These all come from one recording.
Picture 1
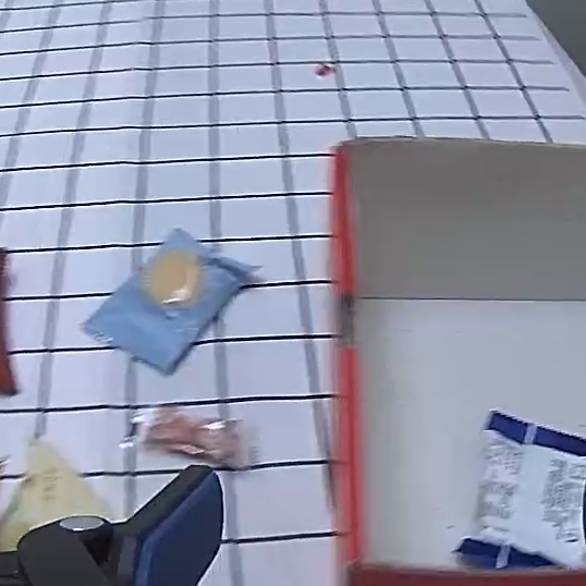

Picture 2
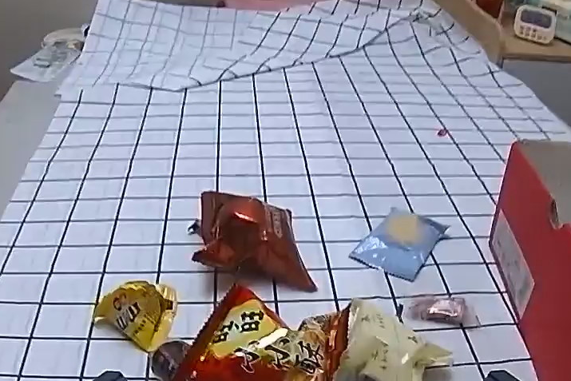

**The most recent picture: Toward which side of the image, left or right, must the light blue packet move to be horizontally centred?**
Left.

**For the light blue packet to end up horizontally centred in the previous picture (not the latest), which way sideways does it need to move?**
Right.

